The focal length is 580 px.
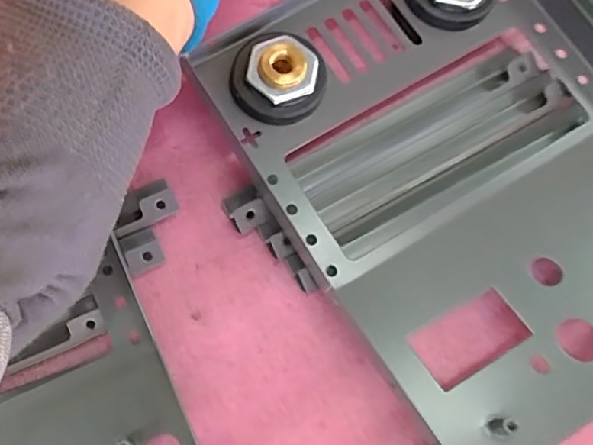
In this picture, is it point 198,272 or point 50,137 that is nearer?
point 50,137

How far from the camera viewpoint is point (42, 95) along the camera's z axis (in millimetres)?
136

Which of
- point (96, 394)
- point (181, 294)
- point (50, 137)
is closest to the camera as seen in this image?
point (50, 137)

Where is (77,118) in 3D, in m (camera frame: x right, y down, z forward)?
(-0.056, -0.026, 0.140)

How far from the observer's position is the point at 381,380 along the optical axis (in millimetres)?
231

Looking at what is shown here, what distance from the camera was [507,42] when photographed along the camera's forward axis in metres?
0.280

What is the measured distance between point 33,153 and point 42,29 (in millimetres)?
36

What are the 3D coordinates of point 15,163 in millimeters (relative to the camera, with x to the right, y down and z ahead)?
(-68, -14, 131)

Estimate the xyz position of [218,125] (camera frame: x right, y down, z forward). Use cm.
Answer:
(-3.5, -4.1, 24.7)

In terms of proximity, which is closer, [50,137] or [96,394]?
[50,137]

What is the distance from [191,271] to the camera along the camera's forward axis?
0.231 m

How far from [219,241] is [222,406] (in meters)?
0.064

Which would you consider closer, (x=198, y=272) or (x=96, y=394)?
(x=96, y=394)

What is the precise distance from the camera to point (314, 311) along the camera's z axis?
23.4 centimetres

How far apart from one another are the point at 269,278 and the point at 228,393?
0.155 feet

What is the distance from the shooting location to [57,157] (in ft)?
0.448

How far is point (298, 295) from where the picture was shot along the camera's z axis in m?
0.235

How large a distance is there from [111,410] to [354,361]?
0.094 metres

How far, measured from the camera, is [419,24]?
10.26 inches

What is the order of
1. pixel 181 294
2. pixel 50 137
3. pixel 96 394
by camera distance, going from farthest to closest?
1. pixel 181 294
2. pixel 96 394
3. pixel 50 137

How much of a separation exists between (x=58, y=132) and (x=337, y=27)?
6.06 inches

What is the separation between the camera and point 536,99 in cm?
27.4
